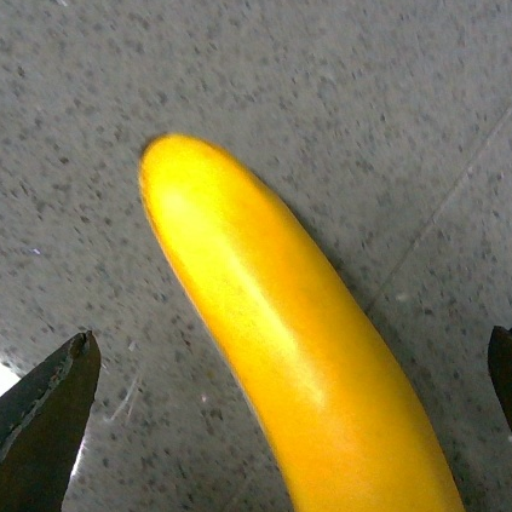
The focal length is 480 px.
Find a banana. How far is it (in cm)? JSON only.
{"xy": [340, 414], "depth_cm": 10.7}
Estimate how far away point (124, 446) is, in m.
0.140
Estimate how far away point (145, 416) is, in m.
0.142
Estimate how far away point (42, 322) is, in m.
0.149
